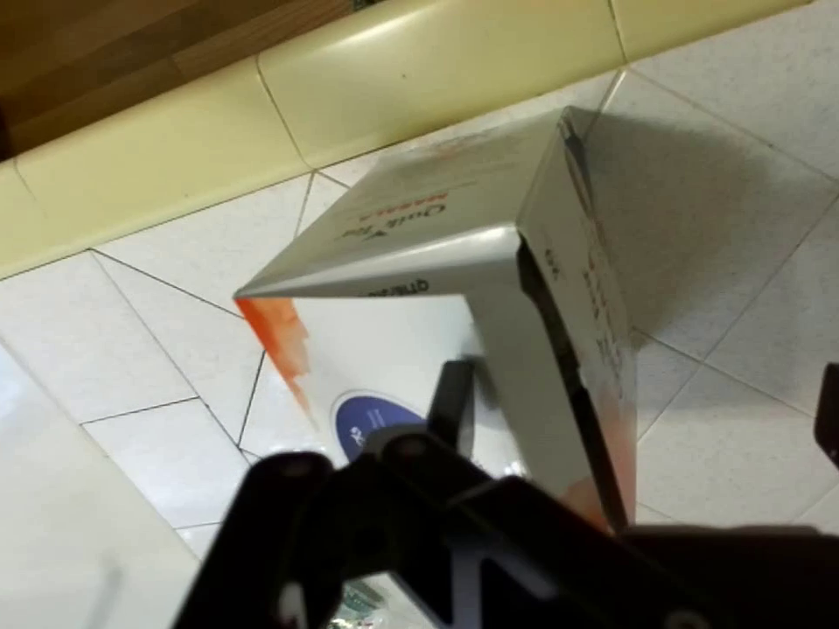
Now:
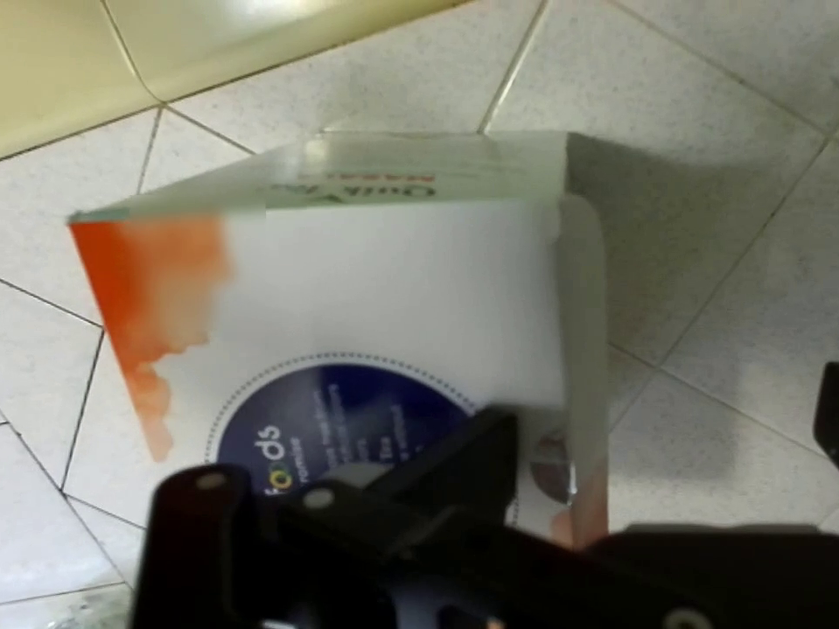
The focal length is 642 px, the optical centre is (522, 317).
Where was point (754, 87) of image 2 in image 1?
[781, 150]
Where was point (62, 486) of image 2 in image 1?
[239, 443]
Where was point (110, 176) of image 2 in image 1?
[275, 222]
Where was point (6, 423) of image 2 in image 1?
[198, 398]
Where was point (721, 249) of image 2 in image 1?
[754, 273]
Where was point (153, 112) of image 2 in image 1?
[307, 176]
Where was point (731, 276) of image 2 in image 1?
[763, 292]
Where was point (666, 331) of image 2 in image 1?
[709, 335]
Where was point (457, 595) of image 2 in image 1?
on the gripper
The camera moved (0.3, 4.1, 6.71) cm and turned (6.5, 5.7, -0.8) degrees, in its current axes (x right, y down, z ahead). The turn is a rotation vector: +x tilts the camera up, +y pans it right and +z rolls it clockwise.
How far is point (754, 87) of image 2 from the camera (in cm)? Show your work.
In image 1: (781, 150)
Lens distortion: small
With the camera's turn undone = (781, 150) rotated by (-6.5, -5.7, 0.8) degrees = (706, 233)
Parallax in y = 233 - 87 = 146 px
Pixels from centre = 233 - 317 = -84 px
Depth = (focal length · move down - pixels from centre · move ahead) / parallax = (642 · 4.1 - (-84) · 6.71) / 146 = (2632.2 - (-563.64)) / 146 = 3195.84 / 146 = 21.9 cm
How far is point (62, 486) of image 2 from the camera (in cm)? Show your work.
In image 1: (239, 443)
Lens distortion: small
With the camera's turn undone = (239, 443) rotated by (-6.5, -5.7, 0.8) degrees = (146, 525)
Parallax in x = 146 - 62 = 84 px
Pixels from centre = 146 - 522 = -376 px
Depth = (focal length · move right - pixels from centre · move ahead) / parallax = (642 · 0.3 - (-376) · 6.71) / 84 = (192.6 - (-2522.96)) / 84 = 2715.56 / 84 = 32.3 cm
